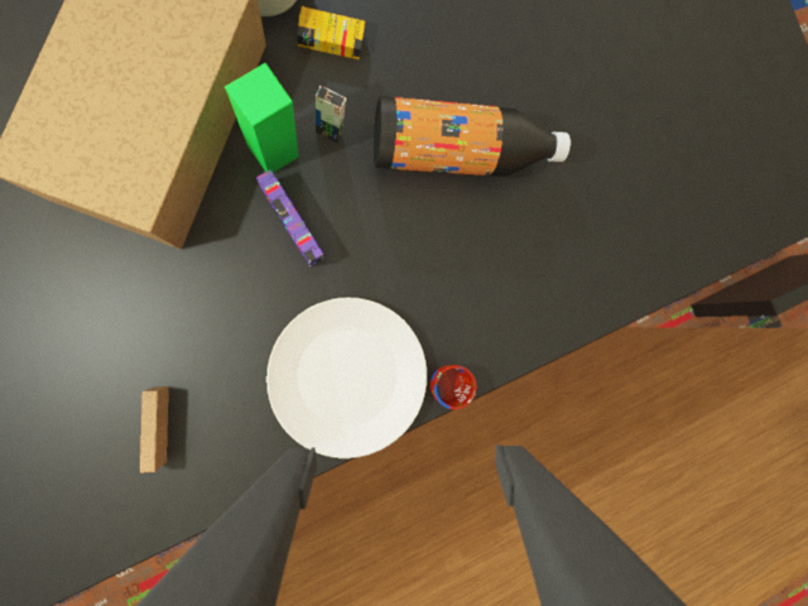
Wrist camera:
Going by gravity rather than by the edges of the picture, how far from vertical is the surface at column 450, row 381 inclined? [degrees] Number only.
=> 90
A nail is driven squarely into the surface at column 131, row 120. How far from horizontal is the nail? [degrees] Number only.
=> 90
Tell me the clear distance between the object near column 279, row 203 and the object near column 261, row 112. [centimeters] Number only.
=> 0.7
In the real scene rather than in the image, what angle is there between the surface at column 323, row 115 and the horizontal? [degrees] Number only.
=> 90
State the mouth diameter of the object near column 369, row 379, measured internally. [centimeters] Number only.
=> 16.0
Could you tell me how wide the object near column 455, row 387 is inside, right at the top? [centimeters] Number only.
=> 4.0
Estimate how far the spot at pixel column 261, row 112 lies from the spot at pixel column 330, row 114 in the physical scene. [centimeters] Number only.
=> 9.5
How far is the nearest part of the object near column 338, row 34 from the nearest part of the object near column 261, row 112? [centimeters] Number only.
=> 9.2
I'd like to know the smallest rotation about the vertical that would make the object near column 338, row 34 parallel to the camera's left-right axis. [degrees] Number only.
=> 8
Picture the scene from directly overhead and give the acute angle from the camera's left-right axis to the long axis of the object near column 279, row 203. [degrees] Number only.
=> 58
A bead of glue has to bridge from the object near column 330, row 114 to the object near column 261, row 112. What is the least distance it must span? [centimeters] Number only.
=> 3.0
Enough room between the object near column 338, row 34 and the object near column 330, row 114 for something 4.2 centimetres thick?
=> yep
